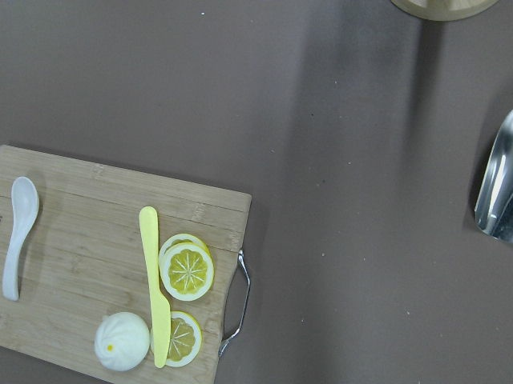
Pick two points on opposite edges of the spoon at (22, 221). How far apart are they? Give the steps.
Actual size: about 14.6 cm
Endpoints: (14, 300), (27, 178)
Apparent size = sqrt((27 - 14)^2 + (300 - 178)^2) = 123 px
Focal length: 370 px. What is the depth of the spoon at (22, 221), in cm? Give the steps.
Depth = focal length * actual size / apparent size = 370 * 14.6 / 123 = 43.9 cm
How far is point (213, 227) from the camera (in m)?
0.406
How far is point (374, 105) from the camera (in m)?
0.403
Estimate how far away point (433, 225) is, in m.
0.382
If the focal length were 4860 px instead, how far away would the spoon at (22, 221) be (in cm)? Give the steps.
Depth = focal length * actual size / apparent size = 4860 * 14.6 / 123 = 576.9 cm
